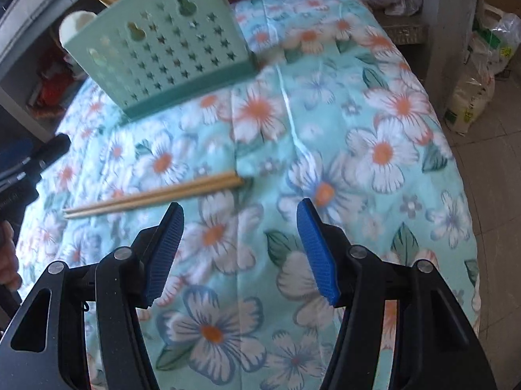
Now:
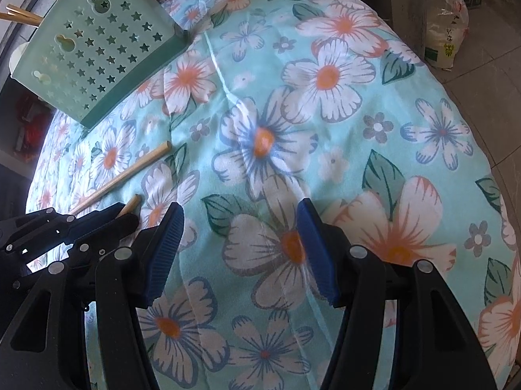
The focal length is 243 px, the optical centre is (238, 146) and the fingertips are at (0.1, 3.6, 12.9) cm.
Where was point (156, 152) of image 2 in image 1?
[224, 179]
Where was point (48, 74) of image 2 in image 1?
[105, 55]
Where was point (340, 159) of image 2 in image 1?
[379, 224]
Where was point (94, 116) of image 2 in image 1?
[141, 109]
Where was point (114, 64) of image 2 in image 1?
[179, 68]
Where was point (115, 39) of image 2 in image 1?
[188, 45]
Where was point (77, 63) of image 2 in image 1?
[141, 55]
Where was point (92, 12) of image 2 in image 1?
[175, 11]
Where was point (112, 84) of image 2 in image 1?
[170, 85]
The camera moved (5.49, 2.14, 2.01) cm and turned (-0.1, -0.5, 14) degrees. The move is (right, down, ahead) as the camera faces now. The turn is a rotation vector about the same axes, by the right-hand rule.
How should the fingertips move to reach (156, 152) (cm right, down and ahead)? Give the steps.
In image 1: (224, 179)
Lens distortion: small
Without the rotation = (224, 179) rotated by (0.1, 0.5, -14) degrees = (234, 181)
Disparity in x = 234 - 156 = 78 px
Pixels from centre = 234 - 238 = -4 px
Depth = (focal length · move right - pixels from centre · move ahead) / disparity = (243 · 5.49 - (-4) · 2.01) / 78 = (1334.07 - (-8.04)) / 78 = 1342.11 / 78 = 17.2 cm
Right of the camera ≈ -6.0 cm
Down from the camera ≈ 0.4 cm
Offset = (right, down, depth) - fingertips = (-6.0, 0.4, 17.2) - (0.1, 3.6, 12.9) = (-6.1, -3.2, 4.3) cm
If I closed now, would that point be between the fingertips? no
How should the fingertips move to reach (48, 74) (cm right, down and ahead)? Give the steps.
In image 1: (105, 55)
Lens distortion: too large to triangulate
Estimated depth ≈ 20.8 cm
Right of the camera ≈ -21.9 cm
Down from the camera ≈ -8.4 cm
Offset = (right, down, depth) - fingertips = (-21.9, -8.4, 20.8) - (0.1, 3.6, 12.9) = (-22.0, -12.0, 7.9) cm
If I closed now, would that point be between the fingertips? no
